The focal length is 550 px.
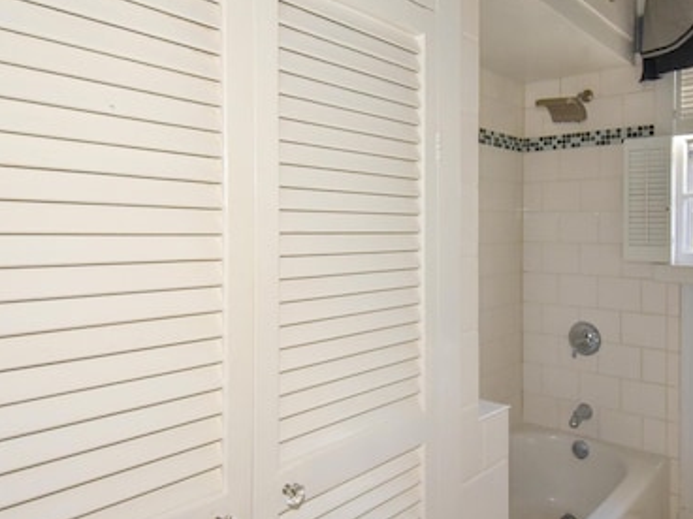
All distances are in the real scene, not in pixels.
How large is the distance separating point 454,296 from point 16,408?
2.51ft

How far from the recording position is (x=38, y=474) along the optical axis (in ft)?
2.15

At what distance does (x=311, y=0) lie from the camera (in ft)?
2.83

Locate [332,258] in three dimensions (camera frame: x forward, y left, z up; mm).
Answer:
(922, 17, 3)

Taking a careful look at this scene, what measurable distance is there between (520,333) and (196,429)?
2.21 m

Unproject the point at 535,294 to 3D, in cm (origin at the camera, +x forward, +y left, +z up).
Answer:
(264, -96, -17)

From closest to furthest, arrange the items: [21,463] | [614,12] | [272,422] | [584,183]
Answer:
1. [21,463]
2. [272,422]
3. [614,12]
4. [584,183]

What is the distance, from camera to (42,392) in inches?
25.8

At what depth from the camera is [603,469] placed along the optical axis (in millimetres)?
2358

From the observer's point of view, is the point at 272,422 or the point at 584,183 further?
the point at 584,183

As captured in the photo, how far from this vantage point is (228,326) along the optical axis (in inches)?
30.8

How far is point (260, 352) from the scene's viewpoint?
82 cm

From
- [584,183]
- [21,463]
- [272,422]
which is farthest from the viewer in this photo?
[584,183]

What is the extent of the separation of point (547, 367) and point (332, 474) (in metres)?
1.99

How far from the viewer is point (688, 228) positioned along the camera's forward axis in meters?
2.15

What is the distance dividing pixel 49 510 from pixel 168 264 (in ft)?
0.96

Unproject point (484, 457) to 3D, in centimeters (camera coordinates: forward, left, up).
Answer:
(125, -33, -46)

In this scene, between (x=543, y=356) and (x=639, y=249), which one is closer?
(x=639, y=249)

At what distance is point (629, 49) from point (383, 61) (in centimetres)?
175

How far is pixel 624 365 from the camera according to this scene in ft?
7.71

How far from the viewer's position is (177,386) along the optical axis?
75cm

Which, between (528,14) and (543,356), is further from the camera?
(543,356)

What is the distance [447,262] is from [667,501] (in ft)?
6.40
